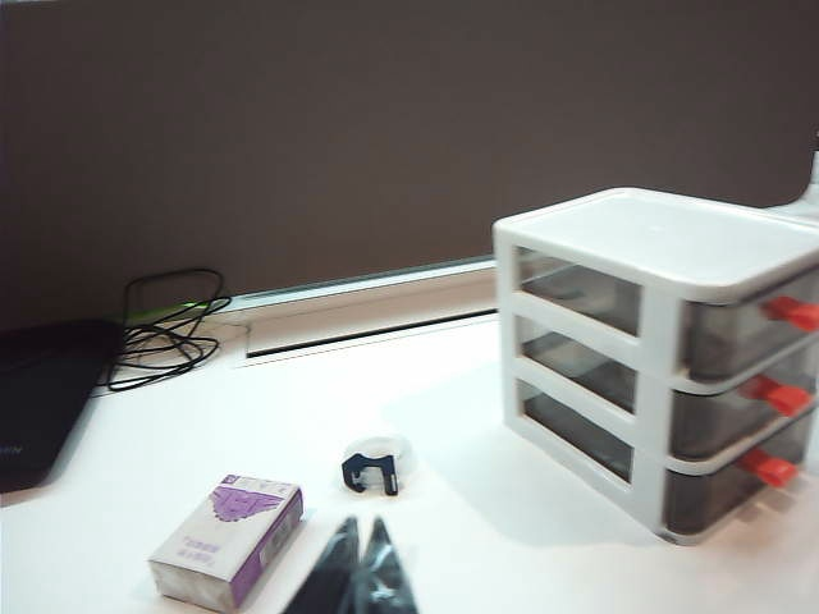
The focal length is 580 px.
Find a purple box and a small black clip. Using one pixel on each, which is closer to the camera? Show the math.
Purple box: at (227, 543), depth ≈ 31.9 cm
Small black clip: at (370, 472), depth ≈ 38.5 cm
Comparison: 31.9 < 38.5
Answer: purple box
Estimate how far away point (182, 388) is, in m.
0.535
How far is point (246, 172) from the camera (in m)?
0.620
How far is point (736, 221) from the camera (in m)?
0.342
